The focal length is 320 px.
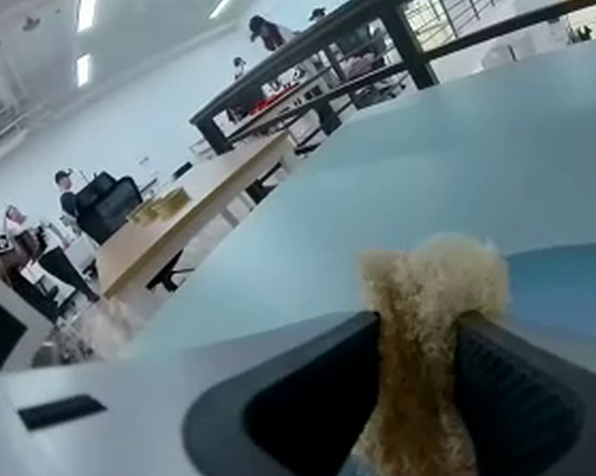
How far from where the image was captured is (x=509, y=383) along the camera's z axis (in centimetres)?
6.8

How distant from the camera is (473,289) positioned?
0.097 meters

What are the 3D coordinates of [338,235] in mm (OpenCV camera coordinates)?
(43, -2, 357)

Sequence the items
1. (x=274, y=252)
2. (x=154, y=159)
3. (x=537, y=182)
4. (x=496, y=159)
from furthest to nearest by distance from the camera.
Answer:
(x=154, y=159) > (x=274, y=252) > (x=496, y=159) > (x=537, y=182)

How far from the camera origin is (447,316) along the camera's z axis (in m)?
0.099

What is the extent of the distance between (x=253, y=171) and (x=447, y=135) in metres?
0.881

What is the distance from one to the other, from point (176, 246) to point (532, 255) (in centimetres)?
101.1

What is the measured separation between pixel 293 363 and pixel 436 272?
54 millimetres

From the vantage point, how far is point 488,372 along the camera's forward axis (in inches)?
3.06

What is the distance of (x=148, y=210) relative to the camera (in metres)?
1.330

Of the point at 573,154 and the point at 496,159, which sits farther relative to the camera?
the point at 496,159

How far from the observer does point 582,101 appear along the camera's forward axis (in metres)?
0.219

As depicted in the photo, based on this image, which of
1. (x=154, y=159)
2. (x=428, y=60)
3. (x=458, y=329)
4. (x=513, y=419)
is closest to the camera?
(x=513, y=419)

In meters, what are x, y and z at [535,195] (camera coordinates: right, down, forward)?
(0.179, -0.024, 0.198)

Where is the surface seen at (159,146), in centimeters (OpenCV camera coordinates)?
(-250.8, -147.8, 564.6)

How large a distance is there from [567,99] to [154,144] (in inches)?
245.36

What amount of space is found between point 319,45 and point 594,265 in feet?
3.416

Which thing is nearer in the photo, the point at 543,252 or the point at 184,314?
the point at 543,252

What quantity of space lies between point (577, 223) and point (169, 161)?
6.310 meters

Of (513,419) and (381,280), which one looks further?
(381,280)

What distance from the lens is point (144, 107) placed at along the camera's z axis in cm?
534.4

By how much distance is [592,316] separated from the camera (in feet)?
0.358

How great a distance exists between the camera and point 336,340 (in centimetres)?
9.2
